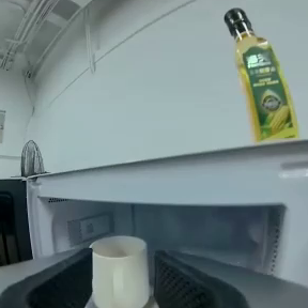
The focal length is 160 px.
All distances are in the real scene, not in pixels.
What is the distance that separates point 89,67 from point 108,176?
1.594m

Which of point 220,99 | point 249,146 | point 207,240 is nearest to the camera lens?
point 249,146

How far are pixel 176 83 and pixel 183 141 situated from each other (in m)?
0.339

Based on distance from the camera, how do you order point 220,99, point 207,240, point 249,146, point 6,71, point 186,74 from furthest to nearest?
point 6,71 → point 186,74 → point 220,99 → point 207,240 → point 249,146

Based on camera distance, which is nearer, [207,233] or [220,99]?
[207,233]

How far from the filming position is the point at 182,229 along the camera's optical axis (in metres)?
0.363

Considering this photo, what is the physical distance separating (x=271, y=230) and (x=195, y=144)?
0.709 meters

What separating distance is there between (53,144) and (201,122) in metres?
1.626

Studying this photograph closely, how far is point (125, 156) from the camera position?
104.8cm

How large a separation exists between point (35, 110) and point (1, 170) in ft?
3.479

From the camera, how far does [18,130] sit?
191.7 centimetres

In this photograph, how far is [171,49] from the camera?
3.028 ft

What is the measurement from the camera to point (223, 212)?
0.327 meters

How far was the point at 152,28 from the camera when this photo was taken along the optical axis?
3.331 ft

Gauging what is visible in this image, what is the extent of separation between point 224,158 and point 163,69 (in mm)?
998

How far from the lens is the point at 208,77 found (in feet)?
2.605

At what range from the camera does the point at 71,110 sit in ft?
4.853

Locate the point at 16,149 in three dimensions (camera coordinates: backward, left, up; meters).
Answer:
(-1.863, 1.998, 0.112)

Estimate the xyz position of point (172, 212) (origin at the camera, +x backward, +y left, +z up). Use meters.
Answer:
(-0.376, -0.047, -0.139)

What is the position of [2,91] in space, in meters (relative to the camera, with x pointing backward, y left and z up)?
(-1.730, 2.211, 1.018)

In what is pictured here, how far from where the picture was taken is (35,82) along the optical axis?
2.197m

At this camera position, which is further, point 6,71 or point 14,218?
point 6,71
